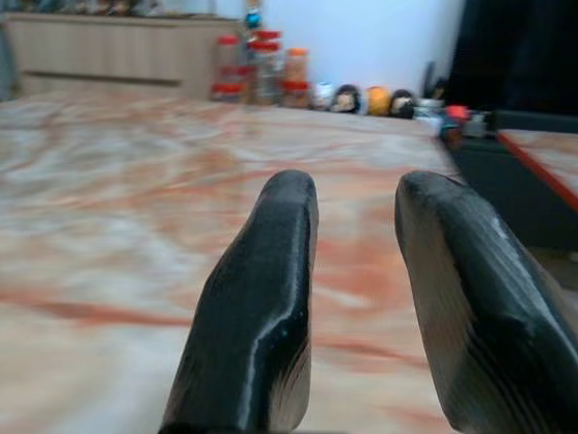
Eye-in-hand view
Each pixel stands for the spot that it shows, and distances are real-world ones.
1. Tell me how far it is between pixel (119, 404) and pixel (72, 316). Reply in plain English.
Around 93 mm.
2. Check the photo: how much farther is pixel (54, 222) than pixel (62, 327)? Reply in plain English.
Around 143 mm deeper.
3. How far back from the lens is pixel (138, 154)? Reply in plain English.
Pixel (138, 154) sits about 646 mm away.
4. I want to know how far pixel (519, 143) is from pixel (413, 288). Reply in plain English.
Straight line: 921 mm.
5. Along the viewing direction, how far away is pixel (519, 143)? Reply in plain English.
About 869 mm.
6. distance camera pixel (413, 288)
Reply in plain English.
Estimated at 91 mm.
